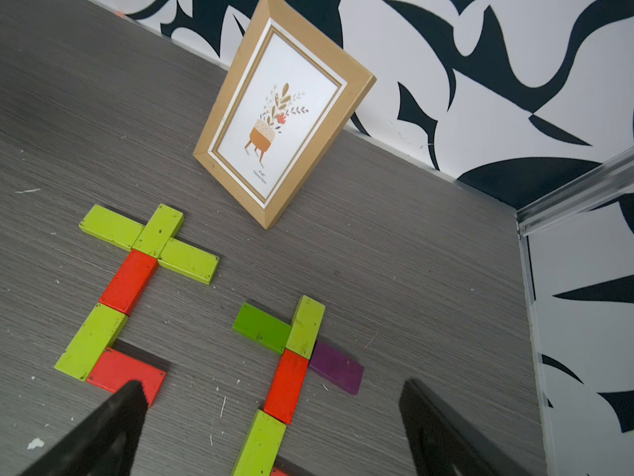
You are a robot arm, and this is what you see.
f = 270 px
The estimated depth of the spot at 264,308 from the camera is 0.299 meters.
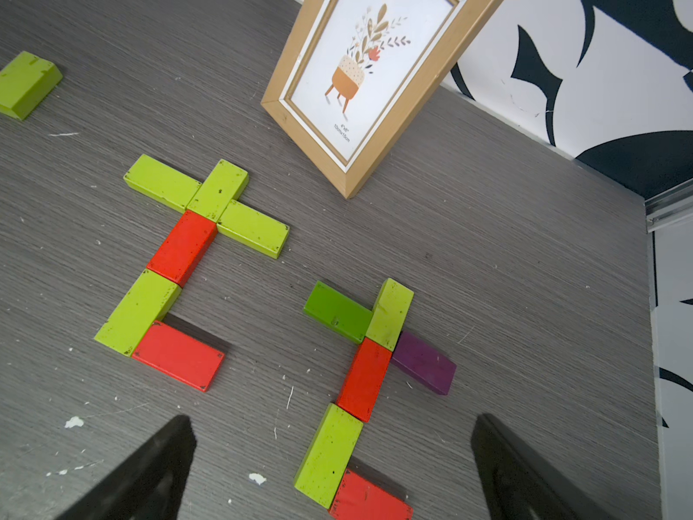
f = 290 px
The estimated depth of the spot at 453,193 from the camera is 0.357 meters.
